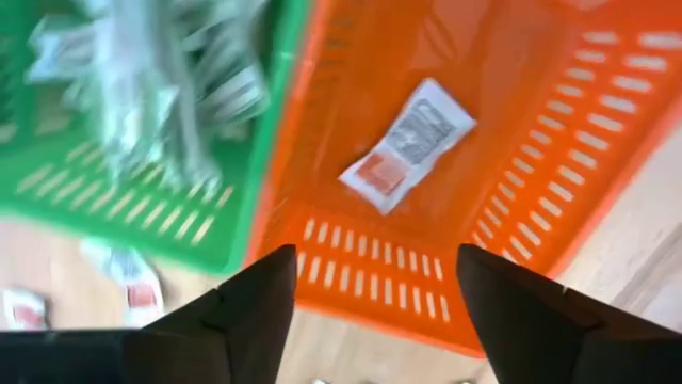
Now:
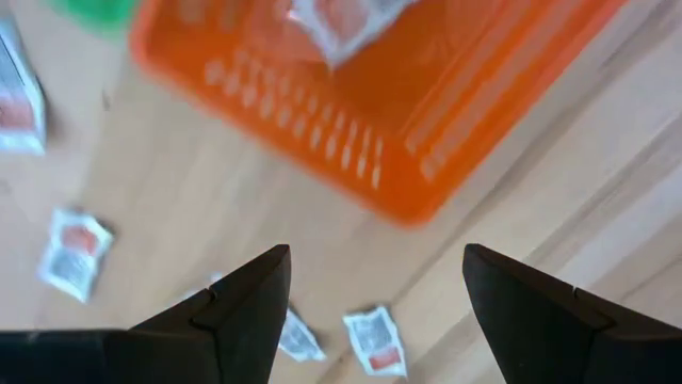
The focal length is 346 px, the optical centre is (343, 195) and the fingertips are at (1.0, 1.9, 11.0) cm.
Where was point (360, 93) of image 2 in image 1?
[411, 225]
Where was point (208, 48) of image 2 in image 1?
[289, 241]
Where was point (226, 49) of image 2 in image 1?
[300, 230]
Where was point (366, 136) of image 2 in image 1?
[424, 263]
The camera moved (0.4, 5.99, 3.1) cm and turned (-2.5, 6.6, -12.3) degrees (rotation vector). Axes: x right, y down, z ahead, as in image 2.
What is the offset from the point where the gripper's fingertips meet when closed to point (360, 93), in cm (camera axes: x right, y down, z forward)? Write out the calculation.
Same point in image 1: (411, 225)
Lens distortion: small
Without the rotation = (411, 225) rotated by (2.5, -6.6, 12.3) degrees = (364, 219)
Shift in y = 219 - 93 = 126 px
Pixels from centre = 219 - 195 = 24 px
Depth = (focal length * move down - pixels from centre * move ahead) / shift = (346 * 5.99 - 24 * 3.1) / 126 = (2072.54 - 74.4) / 126 = 1998.14 / 126 = 15.9 cm
Right of the camera = (x - centre x) * depth / focal length = (360 - 343) * 15.9 / 346 = 0.8 cm
Down from the camera = (y - centre y) * depth / focal length = (93 - 195) * 15.9 / 346 = -4.7 cm
From the fingertips = (right, down, depth) - fingertips = (0.8, -4.7, 15.9) - (1.0, 1.9, 11.0) = (-0.2, -6.6, 4.9) cm
Between the fingers? no
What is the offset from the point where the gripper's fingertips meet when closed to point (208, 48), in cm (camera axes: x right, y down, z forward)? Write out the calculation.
Same point in image 1: (289, 241)
Lens distortion: small
Without the rotation = (289, 241) rotated by (2.5, -6.6, 12.3) degrees = (241, 210)
Shift in y = 210 - 48 = 162 px
Pixels from centre = 210 - 195 = 15 px
Depth = (focal length * move down - pixels from centre * move ahead) / shift = (346 * 5.99 - 15 * 3.1) / 162 = (2072.54 - 46.5) / 162 = 2026.04 / 162 = 12.5 cm
Right of the camera = (x - centre x) * depth / focal length = (208 - 343) * 12.5 / 346 = -4.9 cm
Down from the camera = (y - centre y) * depth / focal length = (48 - 195) * 12.5 / 346 = -5.3 cm
From the fingertips = (right, down, depth) - fingertips = (-4.9, -5.3, 12.5) - (1.0, 1.9, 11.0) = (-5.9, -7.2, 1.5) cm
Between the fingers? no
